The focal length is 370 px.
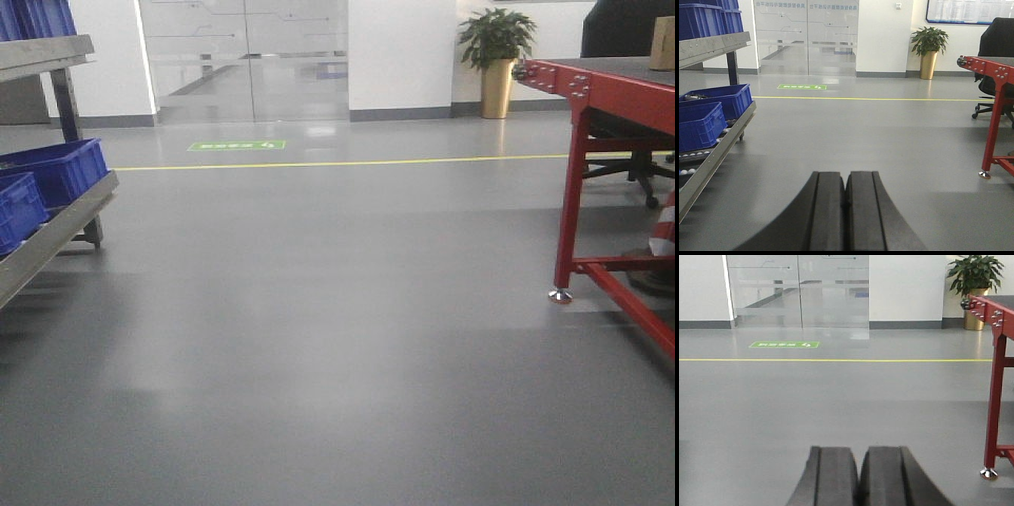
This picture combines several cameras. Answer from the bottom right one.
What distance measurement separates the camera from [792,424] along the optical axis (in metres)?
2.233

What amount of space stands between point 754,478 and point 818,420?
2.029 ft

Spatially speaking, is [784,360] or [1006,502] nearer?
[1006,502]

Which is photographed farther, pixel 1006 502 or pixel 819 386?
pixel 819 386

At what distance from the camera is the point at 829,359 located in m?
3.452

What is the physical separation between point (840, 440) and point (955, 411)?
0.799 meters

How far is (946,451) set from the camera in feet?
6.240

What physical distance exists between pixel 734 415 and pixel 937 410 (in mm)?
1279

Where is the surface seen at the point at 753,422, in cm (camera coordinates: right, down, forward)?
(-55.6, 25.3, 225.4)

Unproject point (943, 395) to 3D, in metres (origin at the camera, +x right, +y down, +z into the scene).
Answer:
(0.675, 0.105, 2.573)

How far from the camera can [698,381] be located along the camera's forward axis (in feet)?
9.739

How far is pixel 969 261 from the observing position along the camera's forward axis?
13.970 feet

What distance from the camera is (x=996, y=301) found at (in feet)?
5.693

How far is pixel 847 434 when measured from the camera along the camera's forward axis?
209.0 cm

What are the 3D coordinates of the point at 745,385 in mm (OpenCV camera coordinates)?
(-768, 39, 2853)

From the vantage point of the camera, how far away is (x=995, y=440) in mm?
1659

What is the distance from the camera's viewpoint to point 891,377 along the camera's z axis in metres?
2.957

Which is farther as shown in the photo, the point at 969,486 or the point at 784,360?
the point at 784,360

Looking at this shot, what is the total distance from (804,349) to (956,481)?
7.919ft

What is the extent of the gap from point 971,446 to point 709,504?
1284 millimetres

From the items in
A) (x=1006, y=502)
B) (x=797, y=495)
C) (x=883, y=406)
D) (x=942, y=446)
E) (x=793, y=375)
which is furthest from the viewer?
(x=793, y=375)

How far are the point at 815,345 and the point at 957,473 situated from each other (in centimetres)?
248.5

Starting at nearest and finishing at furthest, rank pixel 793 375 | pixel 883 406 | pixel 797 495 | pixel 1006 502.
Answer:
pixel 797 495
pixel 1006 502
pixel 883 406
pixel 793 375
